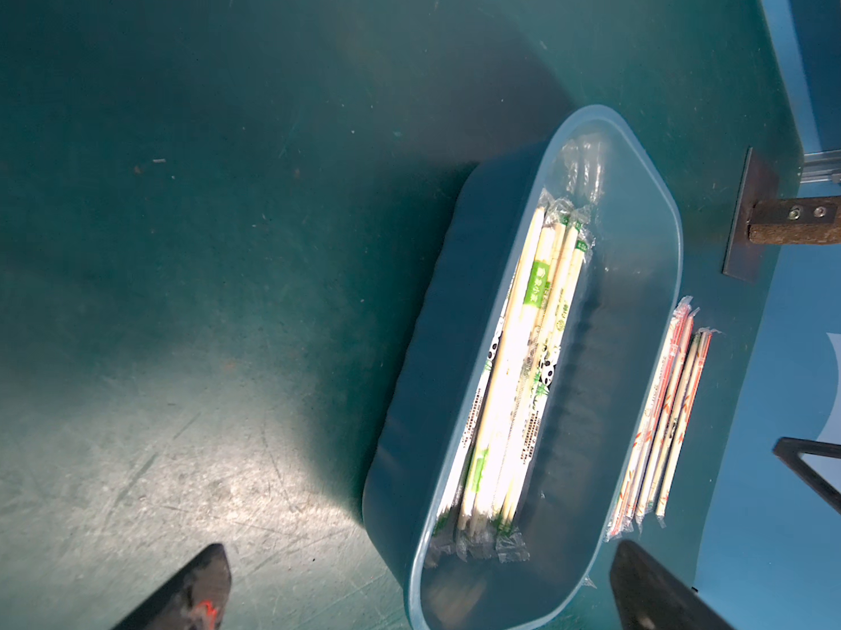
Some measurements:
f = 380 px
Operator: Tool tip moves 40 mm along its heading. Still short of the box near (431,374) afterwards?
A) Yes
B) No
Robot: A)
